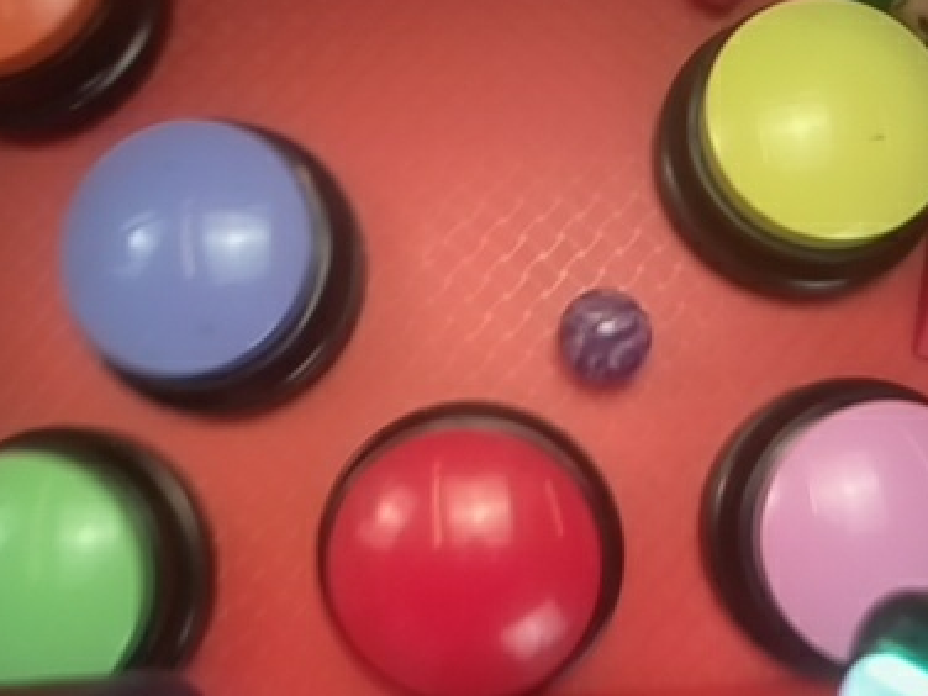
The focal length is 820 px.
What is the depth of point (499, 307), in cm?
24.5
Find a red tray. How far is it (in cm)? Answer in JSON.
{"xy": [398, 1], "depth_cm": 25.2}
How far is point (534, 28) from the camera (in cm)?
25.2
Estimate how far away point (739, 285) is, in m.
0.246
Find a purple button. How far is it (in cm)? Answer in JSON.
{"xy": [196, 245], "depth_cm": 21.0}
